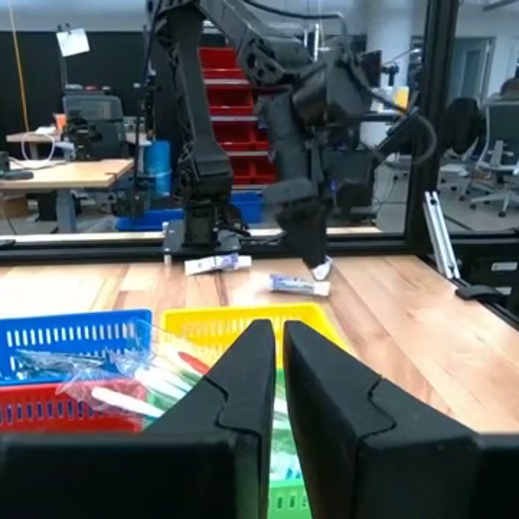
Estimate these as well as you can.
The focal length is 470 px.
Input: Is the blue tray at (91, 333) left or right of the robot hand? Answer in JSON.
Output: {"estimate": "left"}
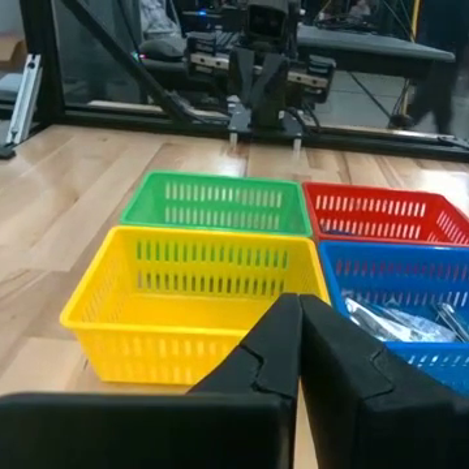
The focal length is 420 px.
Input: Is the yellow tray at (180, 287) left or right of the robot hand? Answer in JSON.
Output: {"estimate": "left"}
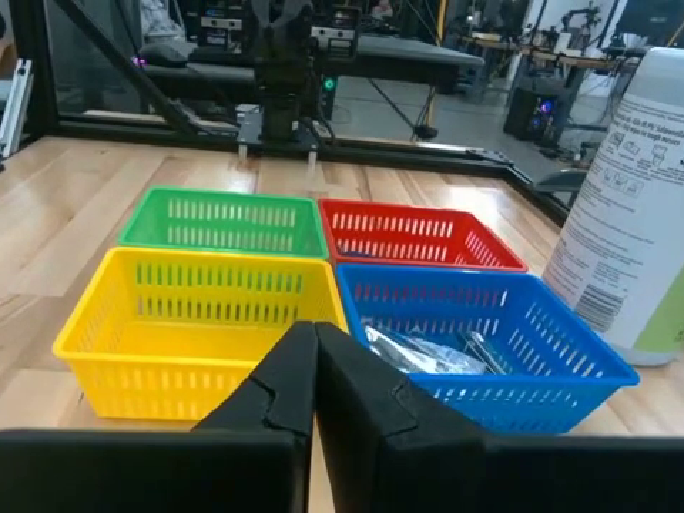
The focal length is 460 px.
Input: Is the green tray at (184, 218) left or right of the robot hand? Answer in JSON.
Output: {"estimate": "left"}
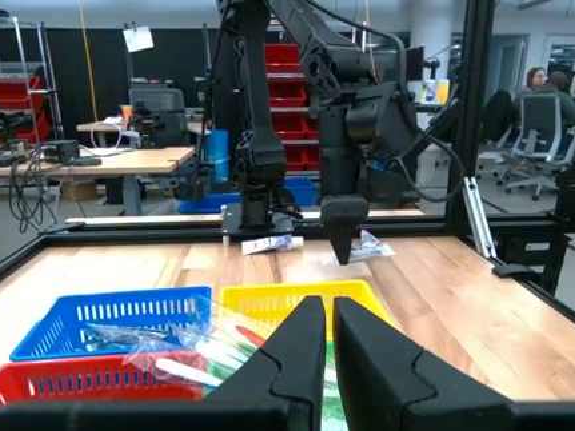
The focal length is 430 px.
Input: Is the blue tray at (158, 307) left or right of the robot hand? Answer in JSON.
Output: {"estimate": "left"}
